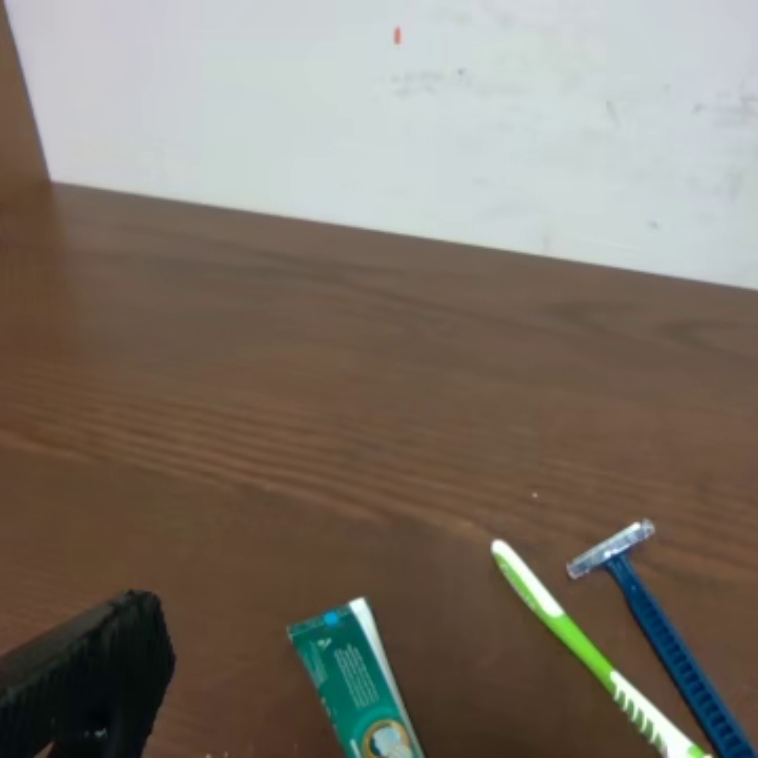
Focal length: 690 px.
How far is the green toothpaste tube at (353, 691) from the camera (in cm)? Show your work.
Real span ≈ 2.6 cm
Edge pixels: (323, 704), (391, 677)
Span in the image = sqrt((391 - 323)^2 + (704 - 677)^2) = 73 px
Distance = focal length * real span / span in the image = 690 * 2.6 / 73 = 24.6 cm
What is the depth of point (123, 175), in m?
0.65
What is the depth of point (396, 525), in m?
0.33
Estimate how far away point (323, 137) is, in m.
0.59
